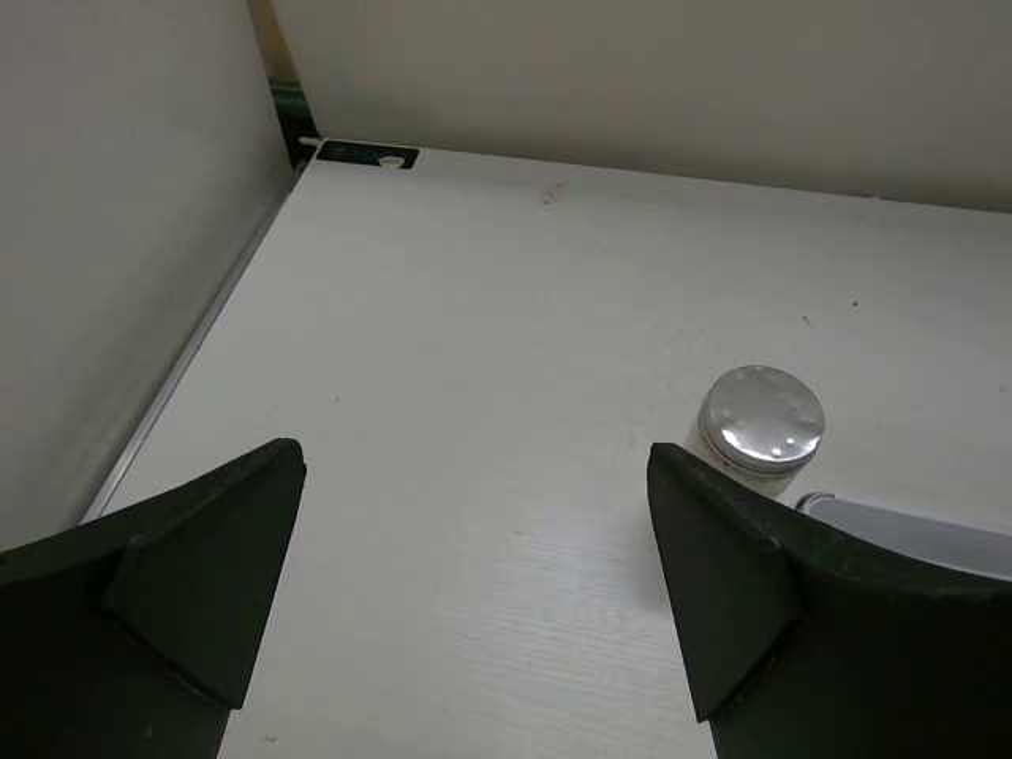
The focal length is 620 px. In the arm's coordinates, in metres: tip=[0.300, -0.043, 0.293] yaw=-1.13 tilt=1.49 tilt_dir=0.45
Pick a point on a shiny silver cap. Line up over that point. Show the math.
Shiny silver cap: pixel (762, 424)
Where the gripper would land: (488, 676)
Error right in the picture ≈ 0.134 m
Error up in the picture ≈ 0.088 m
Picture right, in the arm's axes = (cos(yaw), sin(yaw)) = (cos(-1.13), sin(-1.13)) = (0.427, -0.904)
Picture up, in the arm's axes = (-sin(yaw), cos(yaw)) = (0.904, 0.427)
Move = error right · picture right + error up · picture up = 0.134 · (0.427, -0.904) + 0.088 · (0.904, 0.427) = (0.137, -0.084) m
Target = tip + move = (0.300, -0.043) + (0.137, -0.084) = (0.437, -0.127) m
Length of the move = √(0.137² + (-0.084)²) = 0.161 m
Lined up to begin with (within 0.02 m)? 0.161 ≥ 0.02, so no
